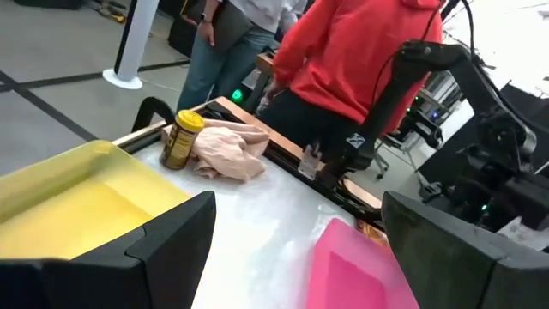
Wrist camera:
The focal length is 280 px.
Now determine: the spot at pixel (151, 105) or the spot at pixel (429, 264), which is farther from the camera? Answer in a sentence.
Of the spot at pixel (151, 105) and the spot at pixel (429, 264), the more remote from the camera is the spot at pixel (151, 105).
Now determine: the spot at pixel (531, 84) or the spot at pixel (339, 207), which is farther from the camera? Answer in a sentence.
Of the spot at pixel (531, 84) and the spot at pixel (339, 207), the more remote from the camera is the spot at pixel (531, 84).
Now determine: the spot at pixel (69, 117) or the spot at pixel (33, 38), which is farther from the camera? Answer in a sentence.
Of the spot at pixel (69, 117) and the spot at pixel (33, 38), the more remote from the camera is the spot at pixel (33, 38).
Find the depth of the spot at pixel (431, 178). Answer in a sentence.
From the lens, the spot at pixel (431, 178) is about 3.94 m away.
